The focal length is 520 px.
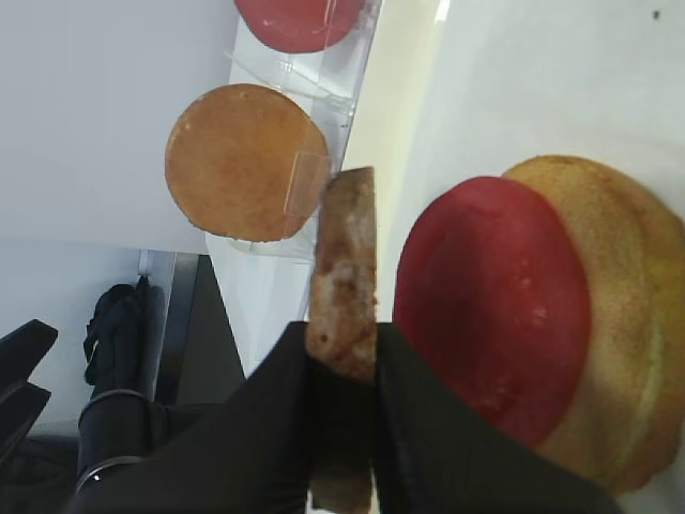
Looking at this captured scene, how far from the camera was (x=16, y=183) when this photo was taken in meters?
0.73

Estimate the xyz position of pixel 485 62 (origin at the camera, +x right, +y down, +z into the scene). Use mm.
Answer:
(52, -67, 197)

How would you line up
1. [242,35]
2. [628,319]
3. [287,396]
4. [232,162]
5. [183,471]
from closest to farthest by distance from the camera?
[183,471] < [287,396] < [628,319] < [232,162] < [242,35]

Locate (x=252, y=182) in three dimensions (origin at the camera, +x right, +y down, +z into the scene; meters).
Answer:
(-0.056, -0.035, 0.315)

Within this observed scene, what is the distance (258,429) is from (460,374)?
95mm

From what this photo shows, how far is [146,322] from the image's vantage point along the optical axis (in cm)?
126.7

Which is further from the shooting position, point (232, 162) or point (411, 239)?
point (232, 162)

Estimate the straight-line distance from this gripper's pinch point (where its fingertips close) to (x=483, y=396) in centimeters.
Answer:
4.9

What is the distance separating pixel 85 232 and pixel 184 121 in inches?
22.59

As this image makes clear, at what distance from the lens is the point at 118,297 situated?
141.1 centimetres

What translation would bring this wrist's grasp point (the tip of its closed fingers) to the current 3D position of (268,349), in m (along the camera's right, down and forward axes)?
(-0.064, 0.066, 0.314)

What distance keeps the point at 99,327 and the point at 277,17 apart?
4.221ft

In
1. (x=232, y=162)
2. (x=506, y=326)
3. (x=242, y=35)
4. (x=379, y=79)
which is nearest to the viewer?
(x=506, y=326)

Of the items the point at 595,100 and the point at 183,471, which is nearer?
the point at 183,471

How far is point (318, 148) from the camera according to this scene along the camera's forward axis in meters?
0.32

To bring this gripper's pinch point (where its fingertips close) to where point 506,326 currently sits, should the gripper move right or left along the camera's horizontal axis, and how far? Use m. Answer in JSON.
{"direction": "right", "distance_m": 0.044}

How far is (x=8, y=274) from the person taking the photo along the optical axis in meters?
1.38

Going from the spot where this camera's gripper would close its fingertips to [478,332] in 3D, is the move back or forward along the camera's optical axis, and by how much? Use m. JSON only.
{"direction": "forward", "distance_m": 0.028}

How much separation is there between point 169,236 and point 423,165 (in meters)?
0.67

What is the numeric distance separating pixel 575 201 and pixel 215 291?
2.313 feet

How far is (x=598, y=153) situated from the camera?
0.483 feet

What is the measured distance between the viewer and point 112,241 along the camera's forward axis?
0.80 meters

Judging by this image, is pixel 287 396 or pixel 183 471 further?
pixel 287 396

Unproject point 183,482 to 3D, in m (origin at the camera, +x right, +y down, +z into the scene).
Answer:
(-0.018, 0.027, 0.059)

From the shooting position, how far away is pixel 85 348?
1480mm

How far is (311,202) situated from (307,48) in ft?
0.29

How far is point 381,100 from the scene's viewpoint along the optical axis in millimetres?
246
